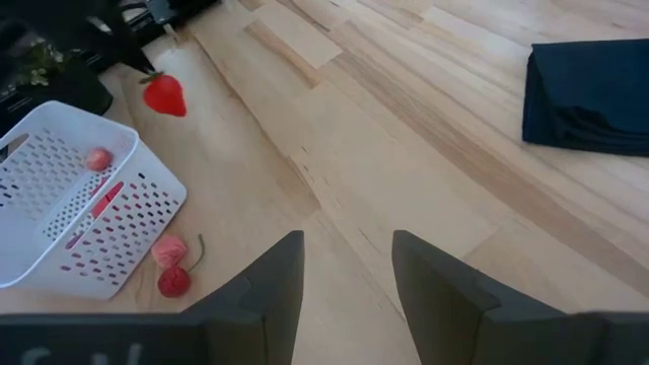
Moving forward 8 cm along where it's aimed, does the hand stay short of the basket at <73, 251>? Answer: yes
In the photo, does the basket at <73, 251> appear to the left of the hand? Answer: yes
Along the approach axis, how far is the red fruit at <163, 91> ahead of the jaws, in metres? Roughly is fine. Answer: 0.23
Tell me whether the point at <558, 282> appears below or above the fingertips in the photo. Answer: below
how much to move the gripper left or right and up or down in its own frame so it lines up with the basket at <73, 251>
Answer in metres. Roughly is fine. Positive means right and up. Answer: [-0.21, -0.09]
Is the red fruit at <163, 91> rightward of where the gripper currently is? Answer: no
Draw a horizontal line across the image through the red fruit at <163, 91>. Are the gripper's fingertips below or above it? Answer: below
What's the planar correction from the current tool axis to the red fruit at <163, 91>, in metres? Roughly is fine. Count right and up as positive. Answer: [-0.16, 0.03]
